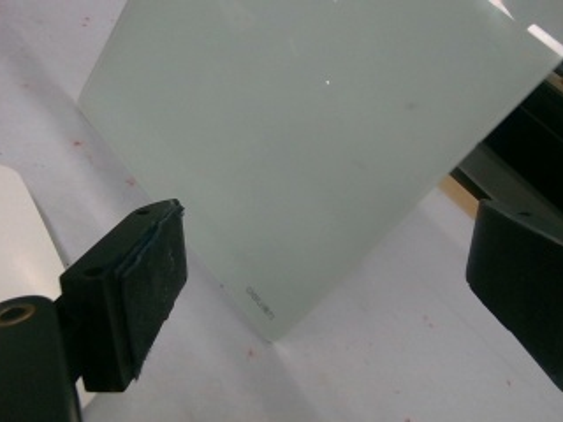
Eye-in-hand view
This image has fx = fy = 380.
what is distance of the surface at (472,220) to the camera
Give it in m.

Looks like 0.417 m.

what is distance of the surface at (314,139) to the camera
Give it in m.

Looks like 0.191 m.

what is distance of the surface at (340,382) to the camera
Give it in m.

Looks like 0.220 m.

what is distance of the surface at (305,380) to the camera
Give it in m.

Looks like 0.212 m.

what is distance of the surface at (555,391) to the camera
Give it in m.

Looks like 0.289 m.

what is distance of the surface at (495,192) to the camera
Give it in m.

Looks like 1.522 m.

